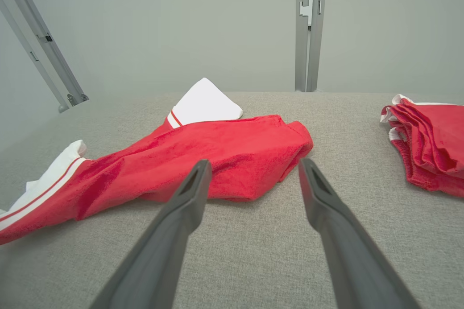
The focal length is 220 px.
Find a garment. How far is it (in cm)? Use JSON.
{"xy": [255, 147], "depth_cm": 25.3}
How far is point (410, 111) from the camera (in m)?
0.27
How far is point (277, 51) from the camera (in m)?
0.71
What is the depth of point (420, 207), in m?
0.22
